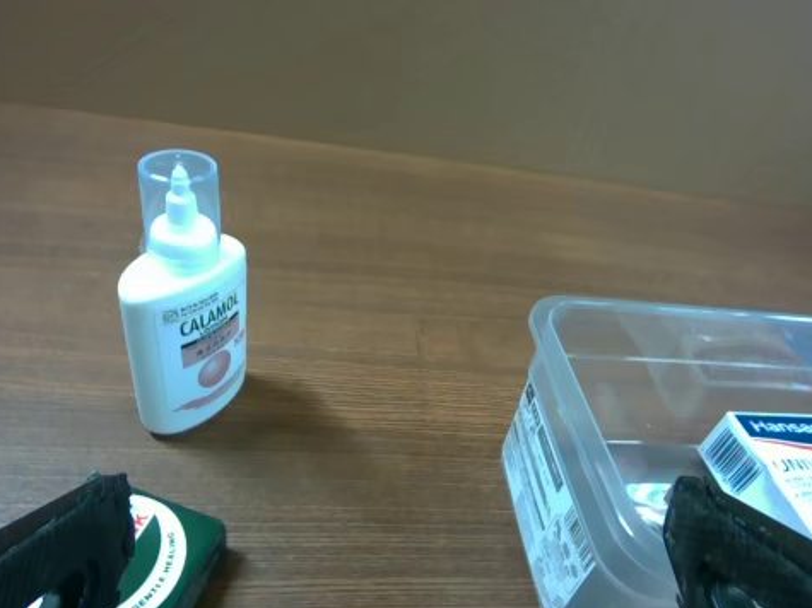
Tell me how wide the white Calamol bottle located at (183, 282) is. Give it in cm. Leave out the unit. 5.7
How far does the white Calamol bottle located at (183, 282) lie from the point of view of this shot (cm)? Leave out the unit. 22.9
